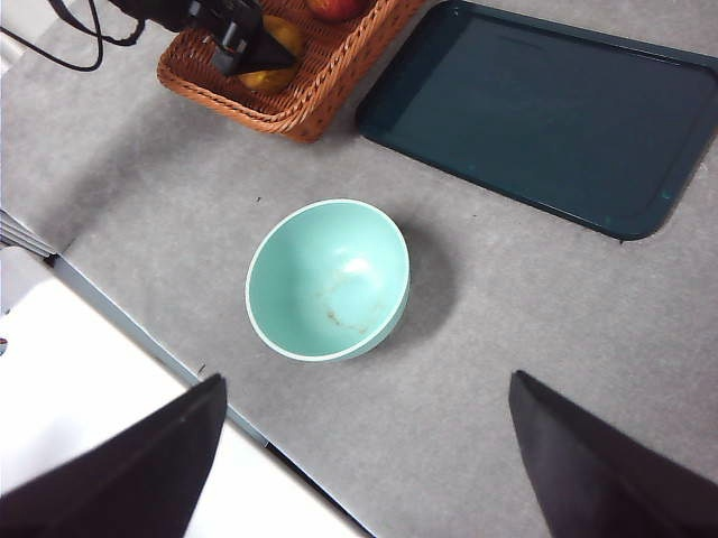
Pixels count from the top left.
In camera coordinates, the yellow fruit at pixel (275,76) has a depth of 47.6 cm.
In camera coordinates, the tray at pixel (539,113) has a depth of 40.6 cm.
In camera coordinates, the desk at pixel (506,336) has a depth of 34.8 cm.
In camera coordinates, the bowl at pixel (328,280) has a depth of 40.8 cm.
